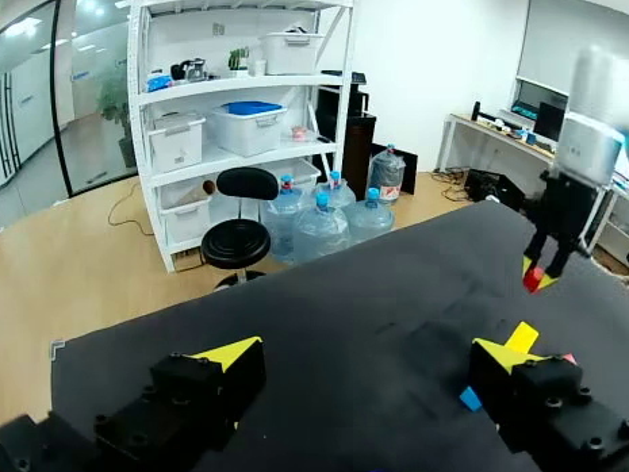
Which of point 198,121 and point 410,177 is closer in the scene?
point 198,121

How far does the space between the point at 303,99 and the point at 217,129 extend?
68.1cm

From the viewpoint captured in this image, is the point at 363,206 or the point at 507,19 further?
the point at 507,19

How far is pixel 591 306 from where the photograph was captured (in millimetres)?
384

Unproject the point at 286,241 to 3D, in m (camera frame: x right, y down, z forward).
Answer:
(-0.148, 0.028, 1.480)

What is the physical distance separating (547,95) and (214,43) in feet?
9.955

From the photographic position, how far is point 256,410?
0.946 feet

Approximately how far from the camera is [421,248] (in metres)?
0.557

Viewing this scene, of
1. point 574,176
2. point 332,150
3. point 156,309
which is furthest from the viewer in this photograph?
point 332,150

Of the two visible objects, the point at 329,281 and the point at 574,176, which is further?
the point at 329,281

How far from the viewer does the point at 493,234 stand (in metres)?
0.610

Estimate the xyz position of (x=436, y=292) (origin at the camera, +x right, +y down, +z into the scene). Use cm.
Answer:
(20.7, 9.9, 45.0)

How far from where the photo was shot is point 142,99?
99.1 cm

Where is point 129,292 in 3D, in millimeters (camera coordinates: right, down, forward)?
(-1092, 314, 1376)

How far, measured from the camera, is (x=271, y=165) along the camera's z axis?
1.731 metres

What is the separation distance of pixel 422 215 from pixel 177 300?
5.789 feet

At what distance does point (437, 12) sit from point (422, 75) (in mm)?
617

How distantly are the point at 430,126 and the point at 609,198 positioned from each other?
1.773m

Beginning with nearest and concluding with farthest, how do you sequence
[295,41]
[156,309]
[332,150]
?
[295,41] < [156,309] < [332,150]

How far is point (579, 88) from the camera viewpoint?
210mm

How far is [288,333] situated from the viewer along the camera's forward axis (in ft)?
1.265

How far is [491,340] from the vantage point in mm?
358

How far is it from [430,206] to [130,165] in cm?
306.3
